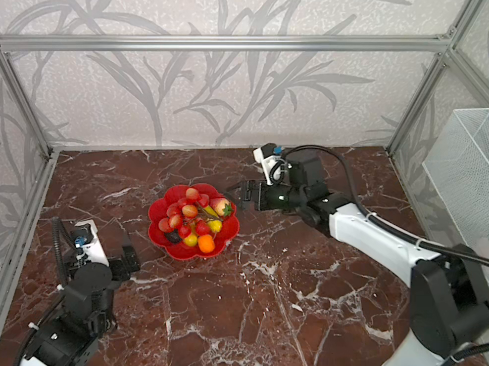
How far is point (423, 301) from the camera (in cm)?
47.7
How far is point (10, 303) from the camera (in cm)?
90.6
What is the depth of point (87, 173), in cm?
116.7
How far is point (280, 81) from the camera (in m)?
1.089
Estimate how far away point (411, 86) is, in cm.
110.0
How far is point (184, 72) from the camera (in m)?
1.058
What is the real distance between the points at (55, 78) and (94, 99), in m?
0.122
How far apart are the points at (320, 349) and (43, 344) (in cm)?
60.0
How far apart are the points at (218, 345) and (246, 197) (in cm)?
35.5
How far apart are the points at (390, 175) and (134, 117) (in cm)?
84.5
